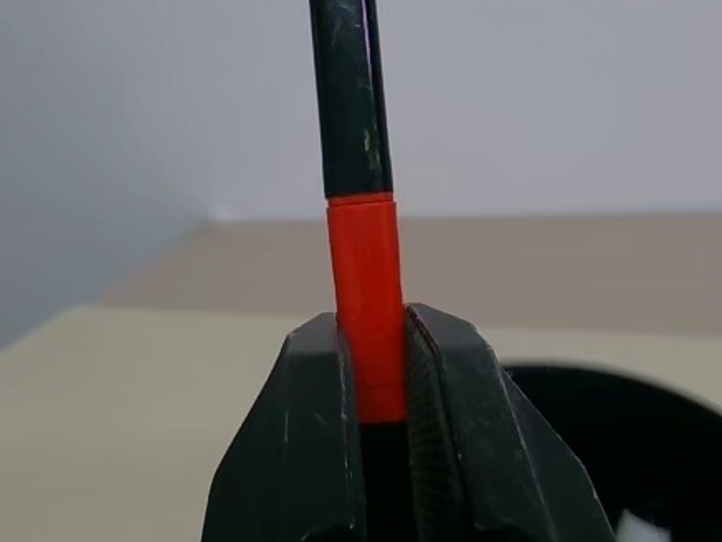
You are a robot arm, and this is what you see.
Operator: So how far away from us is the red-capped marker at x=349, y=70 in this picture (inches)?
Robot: 3.6
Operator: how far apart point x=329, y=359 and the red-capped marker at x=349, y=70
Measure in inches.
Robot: 1.6
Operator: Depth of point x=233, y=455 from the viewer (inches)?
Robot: 2.6
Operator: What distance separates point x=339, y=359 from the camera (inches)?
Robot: 3.0
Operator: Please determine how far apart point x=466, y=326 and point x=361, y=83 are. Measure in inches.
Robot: 1.5
